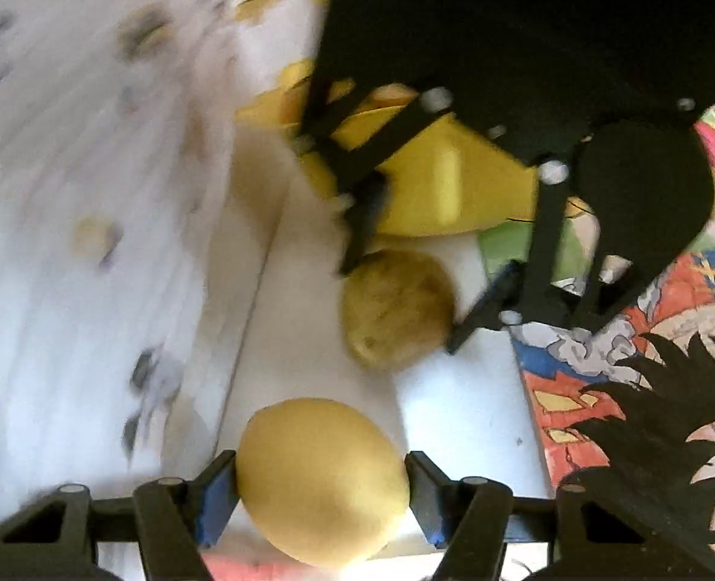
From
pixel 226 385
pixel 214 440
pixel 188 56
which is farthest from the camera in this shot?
pixel 226 385

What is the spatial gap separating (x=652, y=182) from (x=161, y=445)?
0.15 m

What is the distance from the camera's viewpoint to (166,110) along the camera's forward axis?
5.65 inches

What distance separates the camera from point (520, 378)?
18.2 cm

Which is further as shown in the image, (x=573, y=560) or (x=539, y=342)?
(x=539, y=342)

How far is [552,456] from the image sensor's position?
0.15m

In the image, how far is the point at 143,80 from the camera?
0.436 feet

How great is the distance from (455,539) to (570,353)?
138 mm

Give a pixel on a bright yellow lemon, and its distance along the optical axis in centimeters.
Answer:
(321,481), 11.6 centimeters

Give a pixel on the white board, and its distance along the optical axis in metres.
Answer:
(464, 423), 0.171 metres

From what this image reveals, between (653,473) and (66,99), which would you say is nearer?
(66,99)

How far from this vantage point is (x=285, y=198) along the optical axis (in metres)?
0.35

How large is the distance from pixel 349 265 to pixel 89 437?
0.12m

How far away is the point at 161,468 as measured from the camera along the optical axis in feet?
0.39

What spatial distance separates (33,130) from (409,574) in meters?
0.18

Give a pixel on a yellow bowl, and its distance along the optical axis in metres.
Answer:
[440,186], 0.223 metres

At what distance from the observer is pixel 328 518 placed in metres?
0.11

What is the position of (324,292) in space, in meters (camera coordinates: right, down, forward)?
(-0.018, 0.001, 0.249)

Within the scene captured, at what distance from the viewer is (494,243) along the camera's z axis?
251 mm

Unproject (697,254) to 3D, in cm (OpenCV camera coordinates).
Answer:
(18.6, -2.7, 19.5)

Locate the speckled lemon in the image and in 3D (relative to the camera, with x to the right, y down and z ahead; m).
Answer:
(393, 313), at (0.014, 0.009, 0.179)
